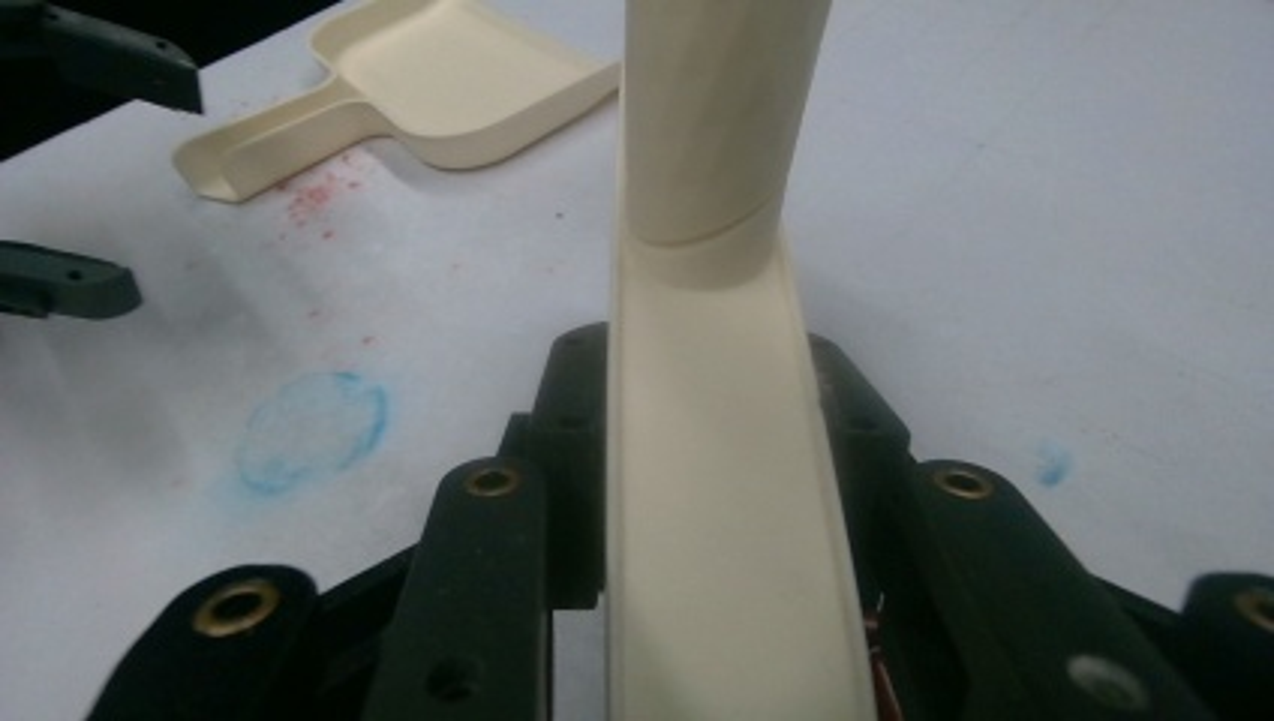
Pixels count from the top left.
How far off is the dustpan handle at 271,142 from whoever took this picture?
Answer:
28.2 cm
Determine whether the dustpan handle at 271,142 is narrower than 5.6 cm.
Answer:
Yes
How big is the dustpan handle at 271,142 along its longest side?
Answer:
8.3 cm
